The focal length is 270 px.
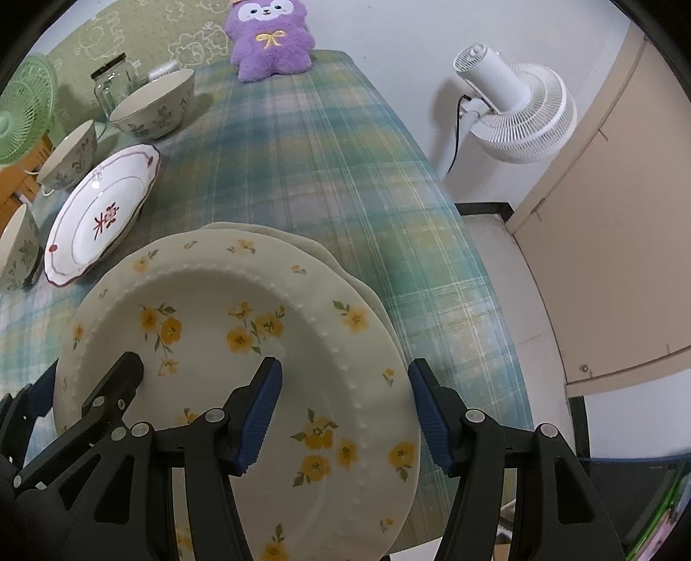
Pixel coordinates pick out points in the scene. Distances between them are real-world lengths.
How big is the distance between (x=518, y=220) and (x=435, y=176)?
1.120 m

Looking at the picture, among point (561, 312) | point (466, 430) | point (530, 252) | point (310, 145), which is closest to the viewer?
point (466, 430)

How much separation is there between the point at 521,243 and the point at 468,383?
4.001ft

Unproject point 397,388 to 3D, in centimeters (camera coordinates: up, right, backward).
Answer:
(-3.8, 2.2, -10.4)

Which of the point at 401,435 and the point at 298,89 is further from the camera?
the point at 298,89

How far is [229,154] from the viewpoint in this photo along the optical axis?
0.227 metres

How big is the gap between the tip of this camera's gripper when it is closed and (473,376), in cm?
9.3

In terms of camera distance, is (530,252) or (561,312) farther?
(530,252)

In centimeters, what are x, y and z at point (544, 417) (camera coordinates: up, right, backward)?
(-51.0, 84.7, -79.7)

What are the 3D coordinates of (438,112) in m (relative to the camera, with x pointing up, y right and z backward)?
(0.509, 0.264, -0.575)

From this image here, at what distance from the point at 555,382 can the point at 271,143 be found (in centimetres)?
129.6

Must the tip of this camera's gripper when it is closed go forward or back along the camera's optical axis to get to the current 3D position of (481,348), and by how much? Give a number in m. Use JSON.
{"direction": "forward", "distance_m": 0.036}

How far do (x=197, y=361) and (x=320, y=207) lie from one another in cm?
14.3

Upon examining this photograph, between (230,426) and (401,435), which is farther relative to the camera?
(401,435)

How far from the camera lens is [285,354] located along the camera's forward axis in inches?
4.89

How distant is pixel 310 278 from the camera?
12.2 centimetres

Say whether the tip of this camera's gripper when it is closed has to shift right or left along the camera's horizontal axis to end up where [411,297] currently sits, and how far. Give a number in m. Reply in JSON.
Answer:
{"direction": "right", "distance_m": 0.045}

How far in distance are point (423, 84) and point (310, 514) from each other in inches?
30.52

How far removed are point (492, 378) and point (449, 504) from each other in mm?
93

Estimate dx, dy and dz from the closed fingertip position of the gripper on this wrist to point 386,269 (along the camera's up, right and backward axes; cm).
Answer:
(5.5, 2.9, -5.4)

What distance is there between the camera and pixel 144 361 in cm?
11.9

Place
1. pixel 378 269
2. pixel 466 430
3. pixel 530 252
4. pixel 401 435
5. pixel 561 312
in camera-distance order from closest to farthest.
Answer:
1. pixel 466 430
2. pixel 401 435
3. pixel 378 269
4. pixel 561 312
5. pixel 530 252

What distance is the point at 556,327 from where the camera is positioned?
917 millimetres

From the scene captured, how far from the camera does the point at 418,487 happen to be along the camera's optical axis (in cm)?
13.1

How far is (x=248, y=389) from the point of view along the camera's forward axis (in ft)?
0.299

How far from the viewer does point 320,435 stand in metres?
0.111

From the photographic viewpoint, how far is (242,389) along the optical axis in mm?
91
